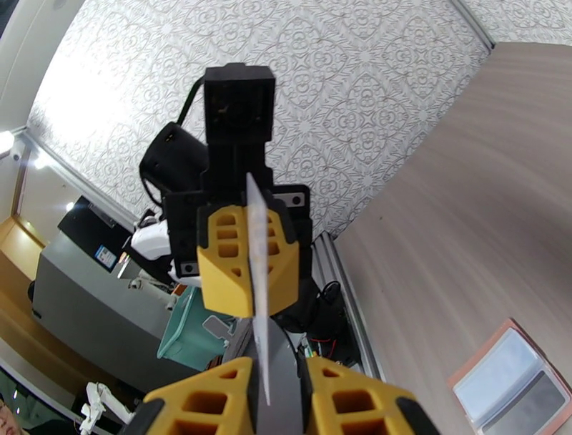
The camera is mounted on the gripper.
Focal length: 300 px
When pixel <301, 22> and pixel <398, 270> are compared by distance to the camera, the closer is pixel <398, 270>.
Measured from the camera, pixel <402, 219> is 544 mm away.
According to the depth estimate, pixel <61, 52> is 535 mm from the camera.
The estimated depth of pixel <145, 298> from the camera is 1809 mm.
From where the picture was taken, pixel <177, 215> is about 191 mm away.
